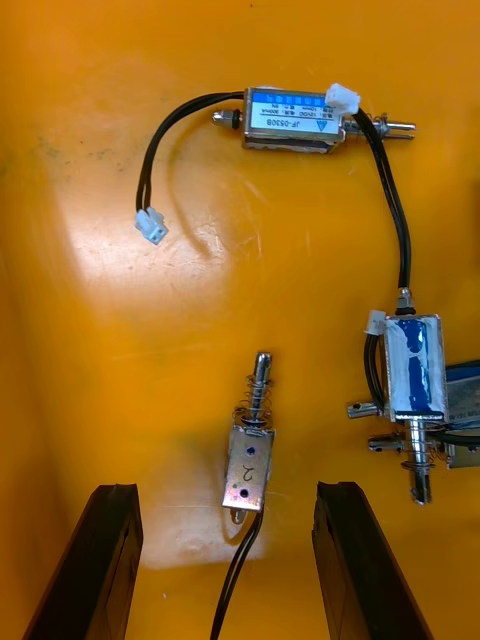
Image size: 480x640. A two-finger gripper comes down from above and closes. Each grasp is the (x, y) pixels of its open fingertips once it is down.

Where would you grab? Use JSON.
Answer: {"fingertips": [[294, 192], [329, 69]]}

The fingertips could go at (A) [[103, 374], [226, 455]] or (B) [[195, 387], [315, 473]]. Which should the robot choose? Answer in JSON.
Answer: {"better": "B", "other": "finger_hits_object"}

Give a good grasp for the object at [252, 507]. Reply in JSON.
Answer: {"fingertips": [[199, 415], [305, 430]]}

